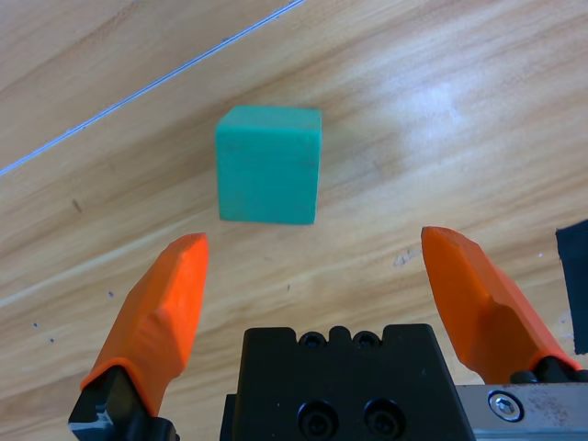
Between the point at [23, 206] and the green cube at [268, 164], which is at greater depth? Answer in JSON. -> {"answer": "point at [23, 206]"}
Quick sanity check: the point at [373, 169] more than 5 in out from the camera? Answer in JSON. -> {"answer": true}
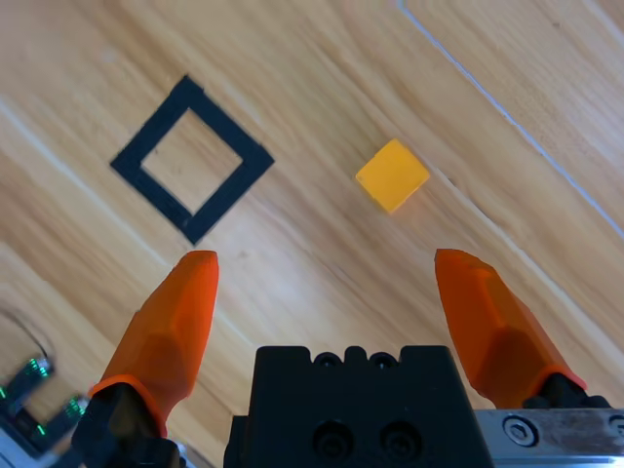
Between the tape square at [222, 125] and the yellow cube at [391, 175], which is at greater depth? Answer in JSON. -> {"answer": "tape square"}
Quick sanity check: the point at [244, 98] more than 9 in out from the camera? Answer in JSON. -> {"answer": true}
